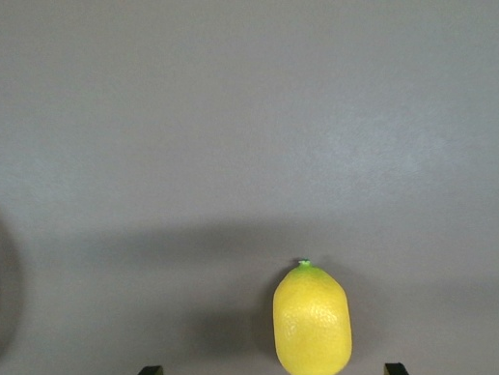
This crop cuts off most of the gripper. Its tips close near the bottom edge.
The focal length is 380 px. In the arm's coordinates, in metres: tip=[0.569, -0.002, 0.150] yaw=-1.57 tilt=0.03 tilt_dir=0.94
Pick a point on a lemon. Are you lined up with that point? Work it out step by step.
Lemon: at (311, 306)
Spot straight below the gripper: (285, 306)
Gap right in the picture: about 0.018 m
Gap up in the picture: about 0.001 m
Picture right, in the arm's axes = (cos(yaw), sin(yaw)) = (cos(-1.57), sin(-1.57)) = (0.001, -1.000)
Picture up, in the arm's axes = (-sin(yaw), cos(yaw)) = (1.000, 0.001)
Move = gap right * picture right + gap up * picture up = 0.018 * (0.001, -1.000) + 0.001 * (1.000, 0.001) = (0.001, -0.018) m
Target = tip + move = (0.569, -0.002) + (0.001, -0.018) = (0.570, -0.020) m
Distance to move = sqrt(0.001^2 + (-0.018)^2) = 0.018 m
Lined up (within 0.02 m)? 0.018 < 0.02, so yes
